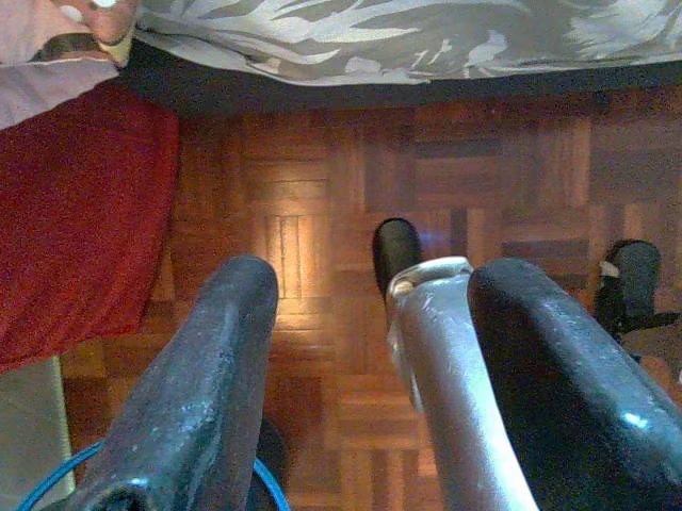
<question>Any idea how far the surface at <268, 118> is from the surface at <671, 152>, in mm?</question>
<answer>about 600mm</answer>
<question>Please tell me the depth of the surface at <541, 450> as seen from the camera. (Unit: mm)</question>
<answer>about 71mm</answer>
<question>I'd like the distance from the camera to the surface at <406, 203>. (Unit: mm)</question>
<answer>about 647mm</answer>
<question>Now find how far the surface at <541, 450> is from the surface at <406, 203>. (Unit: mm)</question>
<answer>about 591mm</answer>
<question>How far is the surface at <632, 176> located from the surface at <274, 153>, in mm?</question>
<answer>about 537mm</answer>
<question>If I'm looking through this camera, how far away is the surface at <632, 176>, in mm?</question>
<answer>about 619mm</answer>
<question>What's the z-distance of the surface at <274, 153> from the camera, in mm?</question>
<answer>about 654mm</answer>
